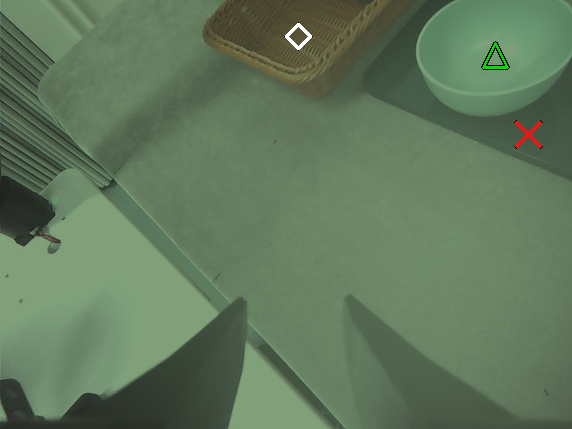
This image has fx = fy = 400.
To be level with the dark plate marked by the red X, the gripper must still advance 23 cm.
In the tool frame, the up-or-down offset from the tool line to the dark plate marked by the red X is 1 cm up.
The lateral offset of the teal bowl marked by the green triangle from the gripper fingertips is 19 cm right.
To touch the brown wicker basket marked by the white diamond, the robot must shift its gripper 1 cm right, 10 cm up and 43 cm forward.
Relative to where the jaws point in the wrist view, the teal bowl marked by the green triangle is 7 cm up.
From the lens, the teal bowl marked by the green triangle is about 38 cm away.
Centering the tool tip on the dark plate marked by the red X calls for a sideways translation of 20 cm right.
